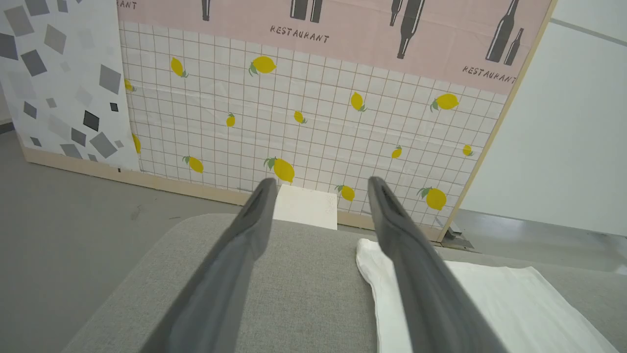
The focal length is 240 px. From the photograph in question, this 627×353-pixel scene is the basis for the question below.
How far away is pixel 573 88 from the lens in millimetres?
879

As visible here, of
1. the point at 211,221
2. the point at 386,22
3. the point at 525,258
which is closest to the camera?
the point at 211,221

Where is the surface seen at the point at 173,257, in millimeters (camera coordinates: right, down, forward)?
(-193, 126, 332)

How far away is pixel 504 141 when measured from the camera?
99.3cm

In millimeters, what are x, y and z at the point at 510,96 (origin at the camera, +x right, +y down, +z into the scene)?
(636, -227, 750)

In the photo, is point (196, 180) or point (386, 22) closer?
point (386, 22)

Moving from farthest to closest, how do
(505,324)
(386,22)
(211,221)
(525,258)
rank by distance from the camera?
(525,258) → (386,22) → (211,221) → (505,324)

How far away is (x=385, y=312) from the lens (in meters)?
0.284

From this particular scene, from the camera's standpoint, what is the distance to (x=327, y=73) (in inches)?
30.14

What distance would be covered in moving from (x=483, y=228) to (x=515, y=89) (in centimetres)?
71.4

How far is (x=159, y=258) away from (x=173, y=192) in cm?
79.7

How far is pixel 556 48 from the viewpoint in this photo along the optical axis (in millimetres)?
830

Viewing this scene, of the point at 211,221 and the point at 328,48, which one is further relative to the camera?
the point at 328,48

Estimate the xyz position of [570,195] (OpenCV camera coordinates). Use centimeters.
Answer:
(121.8, 13.4, 107.3)

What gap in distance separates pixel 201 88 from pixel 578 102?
1.439 metres

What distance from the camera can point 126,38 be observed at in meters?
0.757

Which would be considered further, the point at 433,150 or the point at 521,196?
the point at 521,196

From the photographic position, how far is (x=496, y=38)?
690mm

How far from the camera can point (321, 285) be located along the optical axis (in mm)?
314

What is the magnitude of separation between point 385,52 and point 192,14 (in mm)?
594

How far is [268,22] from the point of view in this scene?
28.11 inches

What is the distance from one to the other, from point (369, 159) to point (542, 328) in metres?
0.642

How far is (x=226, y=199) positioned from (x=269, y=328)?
2.696ft
